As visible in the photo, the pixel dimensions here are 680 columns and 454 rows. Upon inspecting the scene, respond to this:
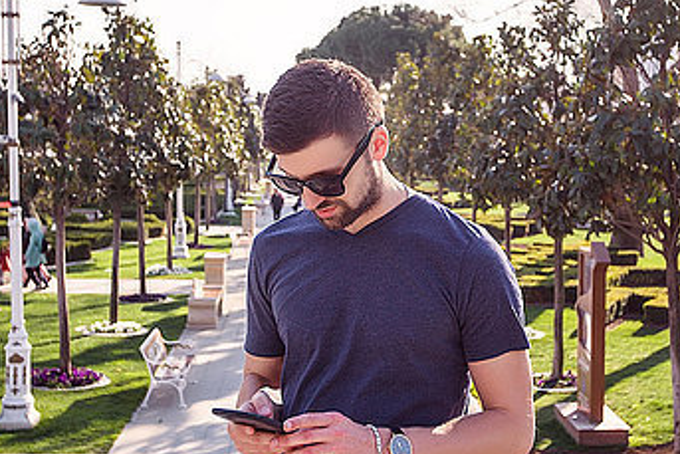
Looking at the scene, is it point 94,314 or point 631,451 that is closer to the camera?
point 631,451

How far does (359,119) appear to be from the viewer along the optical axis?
2.40 meters

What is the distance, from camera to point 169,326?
61.5ft

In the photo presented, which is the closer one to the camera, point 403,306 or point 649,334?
point 403,306

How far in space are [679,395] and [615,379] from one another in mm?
5300

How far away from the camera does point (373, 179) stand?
2463 millimetres

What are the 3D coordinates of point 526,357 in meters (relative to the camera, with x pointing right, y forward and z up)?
(0.41, 2.43, -0.29)

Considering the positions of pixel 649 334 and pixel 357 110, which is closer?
pixel 357 110

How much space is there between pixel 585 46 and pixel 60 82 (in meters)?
7.55

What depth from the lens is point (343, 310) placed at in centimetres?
248

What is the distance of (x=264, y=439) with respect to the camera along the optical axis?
2.33 metres

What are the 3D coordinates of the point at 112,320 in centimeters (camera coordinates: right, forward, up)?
(-371, 1799, -151)

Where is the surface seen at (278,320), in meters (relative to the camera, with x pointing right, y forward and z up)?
(-0.15, 2.63, -0.22)

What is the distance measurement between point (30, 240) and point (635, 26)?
54.5 feet

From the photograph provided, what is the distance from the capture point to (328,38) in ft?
235

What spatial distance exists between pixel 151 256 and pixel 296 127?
95.1 feet

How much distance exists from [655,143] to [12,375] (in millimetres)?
7216

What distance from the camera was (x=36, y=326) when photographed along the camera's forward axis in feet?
60.3

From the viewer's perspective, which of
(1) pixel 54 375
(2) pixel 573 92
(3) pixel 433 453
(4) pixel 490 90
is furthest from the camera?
(4) pixel 490 90

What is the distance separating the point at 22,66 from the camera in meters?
13.8

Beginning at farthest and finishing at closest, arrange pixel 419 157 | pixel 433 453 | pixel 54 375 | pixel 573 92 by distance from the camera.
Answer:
pixel 419 157 → pixel 54 375 → pixel 573 92 → pixel 433 453

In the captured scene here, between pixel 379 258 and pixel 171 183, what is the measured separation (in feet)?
56.0

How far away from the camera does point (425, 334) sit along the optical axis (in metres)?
2.41
